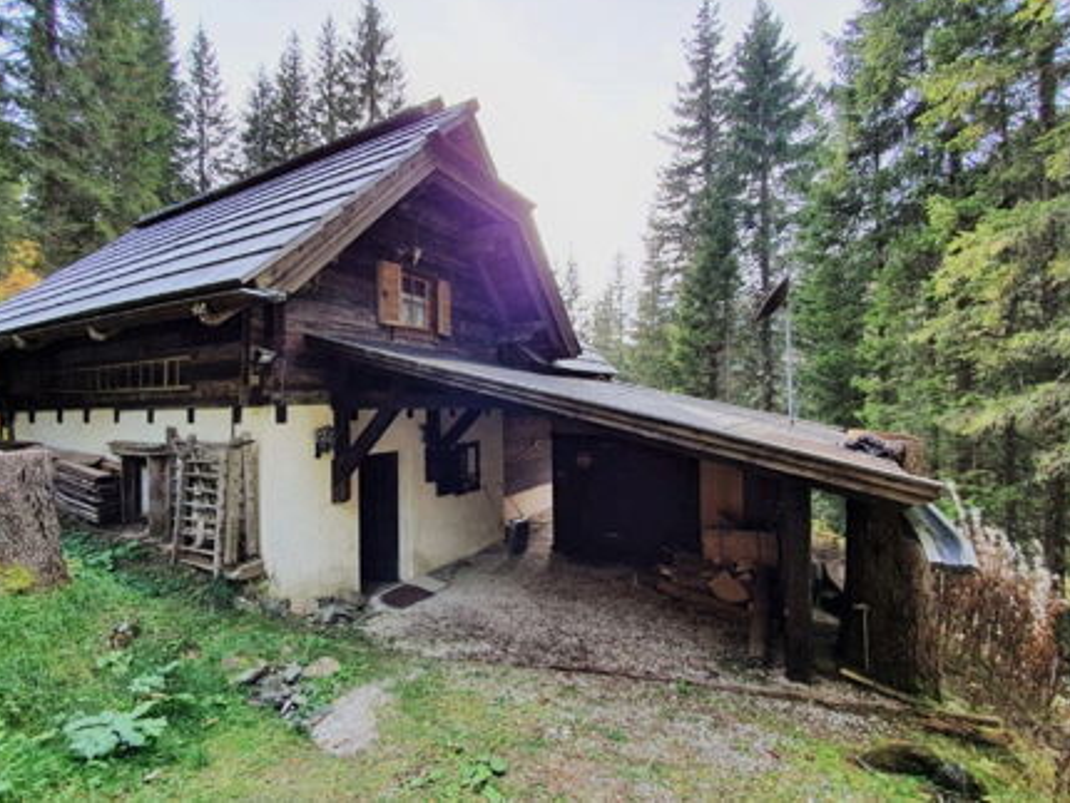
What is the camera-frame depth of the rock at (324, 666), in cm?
417.4
